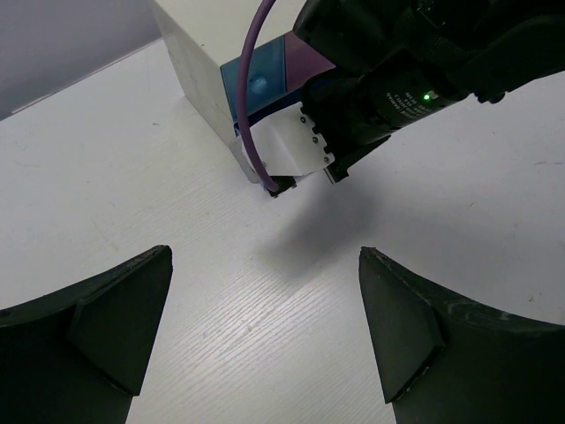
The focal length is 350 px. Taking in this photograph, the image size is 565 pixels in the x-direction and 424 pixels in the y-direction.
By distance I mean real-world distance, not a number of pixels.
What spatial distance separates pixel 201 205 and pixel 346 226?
184 millimetres

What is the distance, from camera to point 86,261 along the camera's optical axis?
1.370 feet

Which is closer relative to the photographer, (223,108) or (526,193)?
(223,108)

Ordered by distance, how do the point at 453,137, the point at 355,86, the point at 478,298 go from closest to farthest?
the point at 355,86
the point at 478,298
the point at 453,137

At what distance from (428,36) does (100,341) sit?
8.30 inches

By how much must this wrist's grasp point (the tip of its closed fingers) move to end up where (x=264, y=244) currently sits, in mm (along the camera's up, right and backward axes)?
(-18, -8, -264)

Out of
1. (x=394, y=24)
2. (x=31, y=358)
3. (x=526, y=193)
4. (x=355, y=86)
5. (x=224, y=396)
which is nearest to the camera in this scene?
(x=31, y=358)

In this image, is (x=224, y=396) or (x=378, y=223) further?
(x=378, y=223)

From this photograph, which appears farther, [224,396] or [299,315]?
[299,315]

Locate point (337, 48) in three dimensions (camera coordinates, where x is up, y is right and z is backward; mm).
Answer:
(107, 39, -220)

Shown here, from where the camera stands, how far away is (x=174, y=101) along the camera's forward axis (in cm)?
53.4

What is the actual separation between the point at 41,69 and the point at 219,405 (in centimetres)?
57.9

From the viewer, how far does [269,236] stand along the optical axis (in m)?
0.418

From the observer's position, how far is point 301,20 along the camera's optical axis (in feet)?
0.708

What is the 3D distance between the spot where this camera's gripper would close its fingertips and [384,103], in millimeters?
162

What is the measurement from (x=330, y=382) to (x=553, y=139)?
42.9cm

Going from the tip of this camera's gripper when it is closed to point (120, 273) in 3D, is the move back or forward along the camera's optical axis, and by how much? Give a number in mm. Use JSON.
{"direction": "back", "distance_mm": 41}

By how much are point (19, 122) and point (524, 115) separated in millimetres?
747

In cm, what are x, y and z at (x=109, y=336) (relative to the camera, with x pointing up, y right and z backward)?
(-3.4, -4.6, -9.6)

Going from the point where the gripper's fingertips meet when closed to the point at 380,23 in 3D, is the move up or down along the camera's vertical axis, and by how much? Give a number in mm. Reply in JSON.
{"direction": "up", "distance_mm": 131}

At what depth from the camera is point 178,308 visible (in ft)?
1.261

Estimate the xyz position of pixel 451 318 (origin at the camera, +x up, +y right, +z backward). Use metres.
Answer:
(-0.022, 0.037, -0.073)

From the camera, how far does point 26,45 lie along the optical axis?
0.522m

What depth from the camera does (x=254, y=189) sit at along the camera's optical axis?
45.0 cm

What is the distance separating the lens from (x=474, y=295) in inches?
14.55

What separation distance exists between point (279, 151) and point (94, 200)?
1.008ft

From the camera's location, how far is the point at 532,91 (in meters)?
0.497
